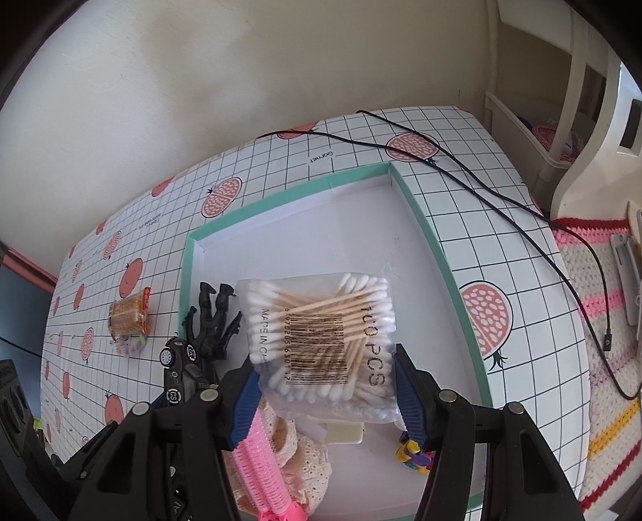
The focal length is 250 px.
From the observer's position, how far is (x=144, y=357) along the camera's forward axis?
23.5 centimetres

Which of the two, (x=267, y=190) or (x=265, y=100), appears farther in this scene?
(x=265, y=100)

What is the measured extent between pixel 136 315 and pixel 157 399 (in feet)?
0.460

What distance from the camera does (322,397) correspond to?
0.098 metres

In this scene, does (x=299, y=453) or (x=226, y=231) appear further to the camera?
(x=226, y=231)

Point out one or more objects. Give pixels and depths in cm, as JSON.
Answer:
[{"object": "swab bag", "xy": [321, 337], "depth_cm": 10.7}]

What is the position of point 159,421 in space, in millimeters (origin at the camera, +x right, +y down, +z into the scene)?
(-57, 48, 61)

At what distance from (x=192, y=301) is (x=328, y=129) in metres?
0.289

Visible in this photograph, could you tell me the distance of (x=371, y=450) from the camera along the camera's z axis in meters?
0.146

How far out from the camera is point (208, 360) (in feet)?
0.604

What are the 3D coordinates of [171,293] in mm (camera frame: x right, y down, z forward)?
(-187, 14, 259)

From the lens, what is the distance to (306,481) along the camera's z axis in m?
0.126

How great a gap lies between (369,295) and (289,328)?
42mm

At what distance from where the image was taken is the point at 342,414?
0.100 metres

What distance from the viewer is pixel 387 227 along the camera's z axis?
213 millimetres

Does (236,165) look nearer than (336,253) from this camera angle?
No

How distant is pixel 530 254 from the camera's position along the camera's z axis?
0.556 ft

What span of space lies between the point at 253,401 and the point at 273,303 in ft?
0.151
